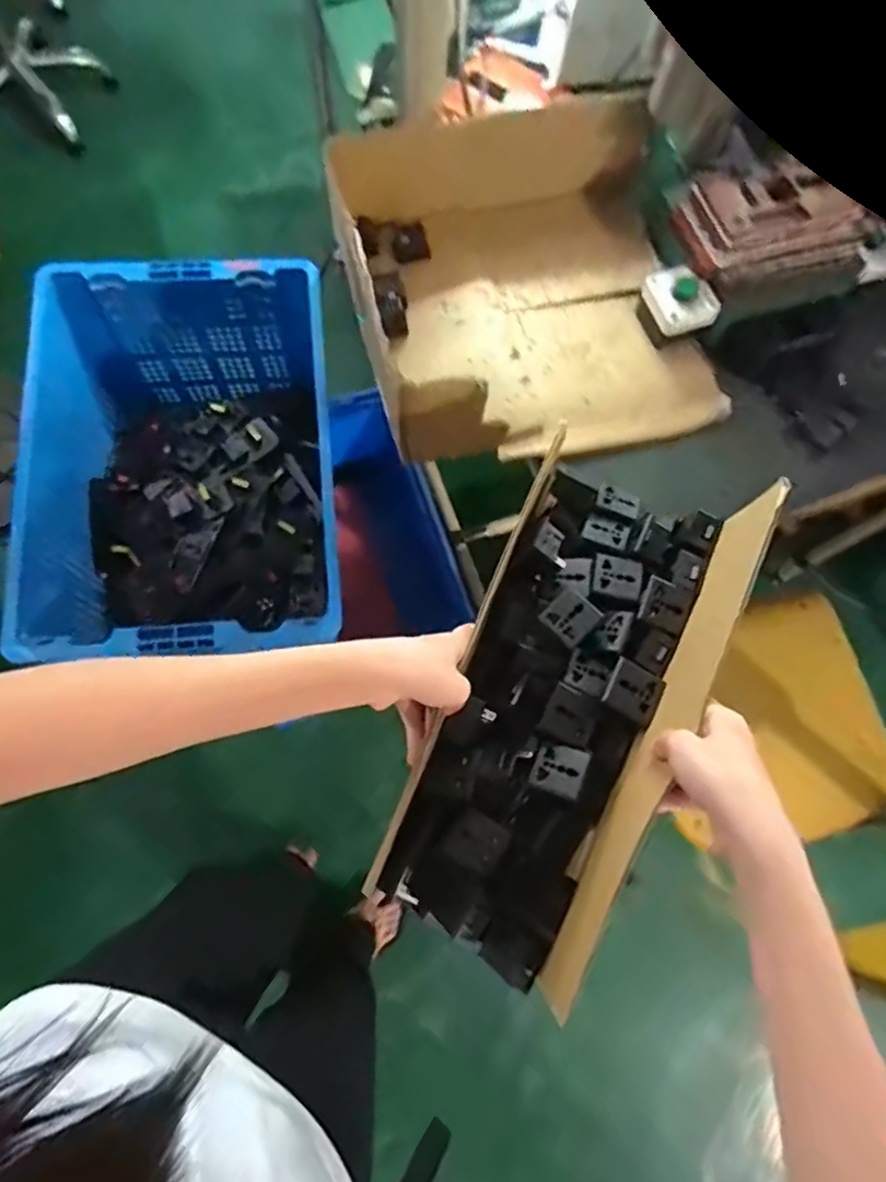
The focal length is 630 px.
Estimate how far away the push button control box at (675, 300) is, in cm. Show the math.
Opposite edges: (639, 315), (712, 289)
Actual span ≈ 9.2 cm
Span in the image = sqrt((712 - 639)^2 + (315 - 289)^2) = 77 px
Depth = focal length * actual span / span in the image = 630 * 9.2 / 77 = 75.3 cm
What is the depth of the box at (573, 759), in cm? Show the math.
Opposite edges: (784, 477), (558, 1019)
Actual span ≈ 46.0 cm
Span in the image = sqrt((784 - 558)^2 + (1019 - 477)^2) = 587 px
Depth = focal length * actual span / span in the image = 630 * 46.0 / 587 = 49.4 cm
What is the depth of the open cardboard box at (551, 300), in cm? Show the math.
Opposite edges: (480, 118), (569, 459)
Actual span ≈ 41.3 cm
Span in the image = sqrt((569 - 480)^2 + (459 - 118)^2) = 352 px
Depth = focal length * actual span / span in the image = 630 * 41.3 / 352 = 73.9 cm
